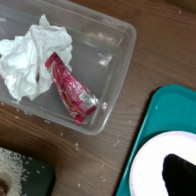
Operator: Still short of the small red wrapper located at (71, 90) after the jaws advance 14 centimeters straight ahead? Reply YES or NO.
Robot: YES
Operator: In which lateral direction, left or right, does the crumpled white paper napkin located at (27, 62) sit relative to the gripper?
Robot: left
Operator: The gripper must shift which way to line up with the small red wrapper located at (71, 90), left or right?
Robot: left
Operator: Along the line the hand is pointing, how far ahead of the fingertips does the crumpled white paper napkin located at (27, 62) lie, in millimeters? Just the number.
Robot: 274
